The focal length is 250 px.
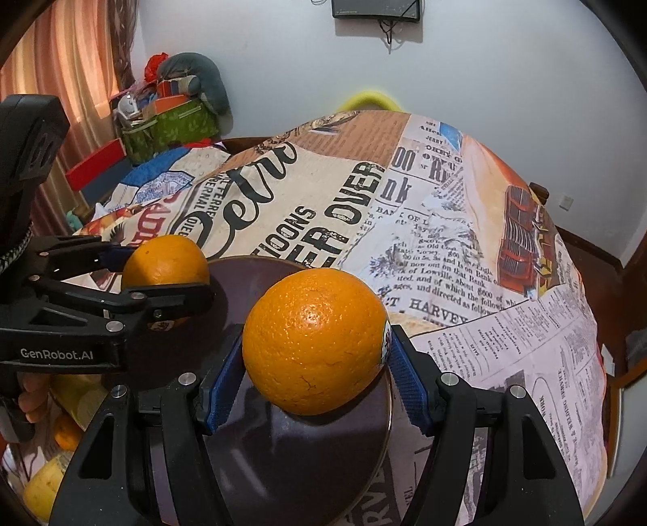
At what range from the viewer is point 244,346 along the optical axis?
92 millimetres

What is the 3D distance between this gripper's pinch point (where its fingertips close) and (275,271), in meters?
0.065

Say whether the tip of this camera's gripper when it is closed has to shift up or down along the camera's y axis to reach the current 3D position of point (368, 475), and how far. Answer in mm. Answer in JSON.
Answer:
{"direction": "down", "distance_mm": 60}

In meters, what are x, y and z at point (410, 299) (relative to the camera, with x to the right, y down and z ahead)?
(0.069, 0.022, 0.175)

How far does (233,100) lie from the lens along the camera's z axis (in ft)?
4.079

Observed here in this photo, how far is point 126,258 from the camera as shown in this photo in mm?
140

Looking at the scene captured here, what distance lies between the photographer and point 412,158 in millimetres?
334

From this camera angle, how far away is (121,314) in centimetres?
7.9

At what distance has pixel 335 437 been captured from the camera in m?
0.104

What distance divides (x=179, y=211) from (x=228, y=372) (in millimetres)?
253

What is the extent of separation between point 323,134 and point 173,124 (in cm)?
122.6

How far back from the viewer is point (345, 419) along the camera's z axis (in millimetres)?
109

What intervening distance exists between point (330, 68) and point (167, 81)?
984 mm

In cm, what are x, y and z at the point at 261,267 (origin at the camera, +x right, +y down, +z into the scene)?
(-3.9, -0.1, 17.7)

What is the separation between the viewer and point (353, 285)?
9.8cm

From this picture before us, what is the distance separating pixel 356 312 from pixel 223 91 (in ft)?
5.317

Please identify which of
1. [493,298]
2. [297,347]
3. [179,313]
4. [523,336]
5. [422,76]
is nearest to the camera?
[297,347]

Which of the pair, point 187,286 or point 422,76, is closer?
point 187,286

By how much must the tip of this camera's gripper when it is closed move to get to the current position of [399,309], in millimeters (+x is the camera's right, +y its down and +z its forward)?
(58, -8, 40)

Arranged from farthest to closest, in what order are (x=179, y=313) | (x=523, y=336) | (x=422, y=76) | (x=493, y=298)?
(x=422, y=76)
(x=493, y=298)
(x=523, y=336)
(x=179, y=313)

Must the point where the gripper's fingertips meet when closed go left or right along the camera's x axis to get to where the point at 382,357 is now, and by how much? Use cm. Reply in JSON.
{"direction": "right", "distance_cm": 2.7}

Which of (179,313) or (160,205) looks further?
(160,205)

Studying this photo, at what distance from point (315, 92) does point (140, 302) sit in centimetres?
137.6

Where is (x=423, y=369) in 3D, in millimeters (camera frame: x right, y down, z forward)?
(37, 35, 76)

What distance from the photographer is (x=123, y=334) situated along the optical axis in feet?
0.217

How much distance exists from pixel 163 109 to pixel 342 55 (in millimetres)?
995

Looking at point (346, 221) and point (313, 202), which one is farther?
point (313, 202)
